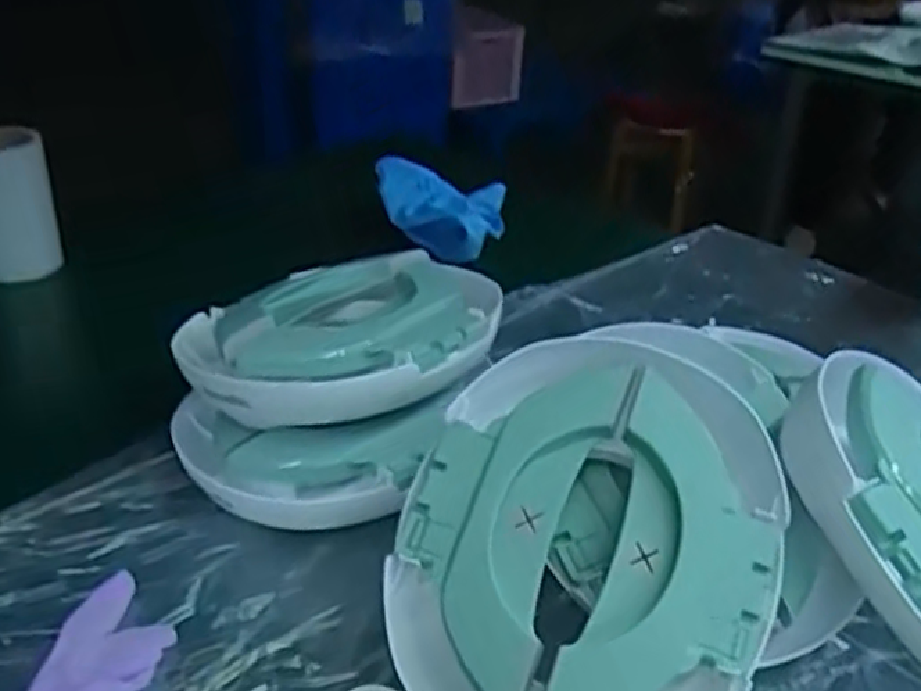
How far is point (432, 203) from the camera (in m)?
1.173
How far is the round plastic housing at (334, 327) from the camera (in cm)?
81.9
